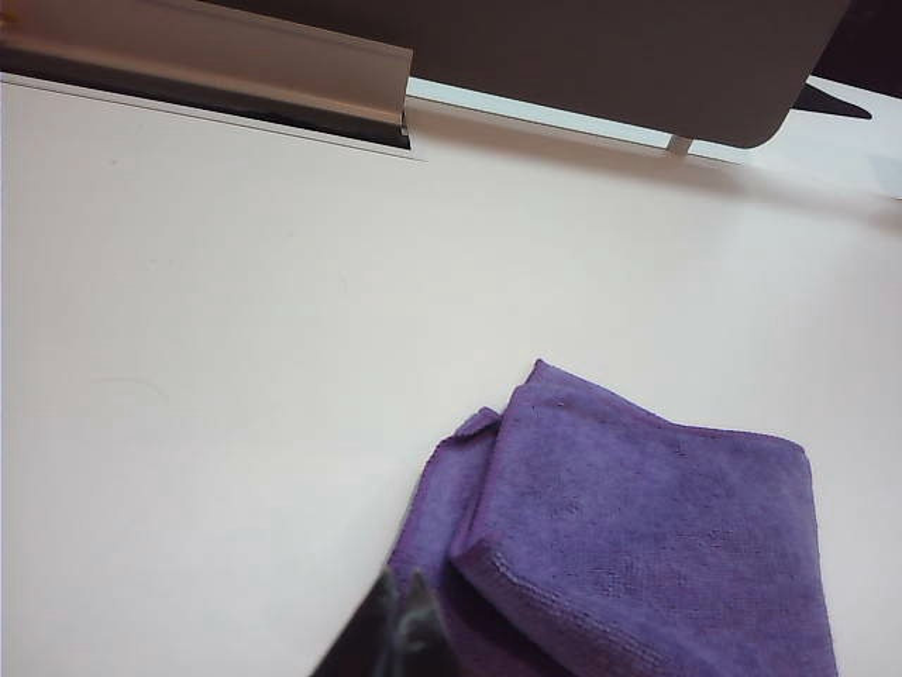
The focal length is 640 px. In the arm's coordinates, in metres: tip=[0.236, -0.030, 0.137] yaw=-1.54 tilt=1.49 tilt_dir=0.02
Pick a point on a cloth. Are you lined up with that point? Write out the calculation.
Cloth: pixel (589, 536)
Spot straight below the gripper: below the image
Gap right in the image ~ 0.077 m
Gap up in the image ~ 0.105 m
Image right, in the arm's axes = (cos(yaw), sin(yaw)) = (cos(-1.54), sin(-1.54)) = (0.031, -1.000)
Image up, in the arm's axes = (-sin(yaw), cos(yaw)) = (1.000, 0.031)
Move = gap right * image right + gap up * image up = 0.077 * (0.031, -1.000) + 0.105 * (1.000, 0.031) = (0.107, -0.074) m
New position = tip + move = (0.236, -0.030) + (0.107, -0.074) = (0.343, -0.104) m
Distance to move = sqrt(0.107**2 + (-0.074)**2) = 0.130 m
Lined up (within 0.02 m)? 0.130 >= 0.02, so no
